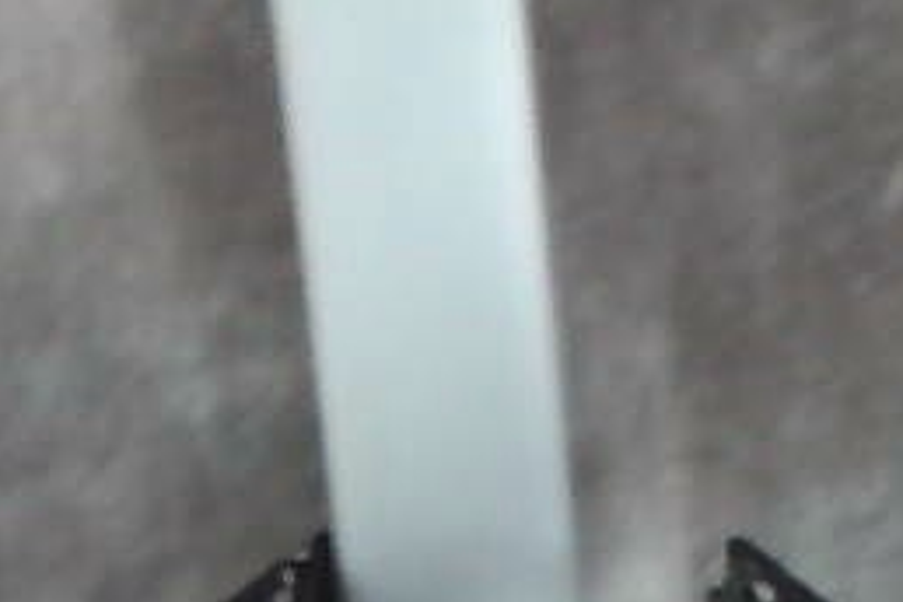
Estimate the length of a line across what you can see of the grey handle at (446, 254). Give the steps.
Real span ≈ 1.8 cm
Edge pixels: (306, 270), (546, 243)
Span in pixels = √((546 − 306)² + (270 − 243)²) = 242 px
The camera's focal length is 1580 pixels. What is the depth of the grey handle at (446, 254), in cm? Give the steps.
Depth = focal length × real span / span in pixels = 1580 × 1.8 / 242 = 11.8 cm
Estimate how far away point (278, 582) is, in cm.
12.2
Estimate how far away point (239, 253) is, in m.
0.132
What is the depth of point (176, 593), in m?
0.132
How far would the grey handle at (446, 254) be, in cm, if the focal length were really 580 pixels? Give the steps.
Depth = focal length × real span / span in pixels = 580 × 1.8 / 242 = 4.3 cm
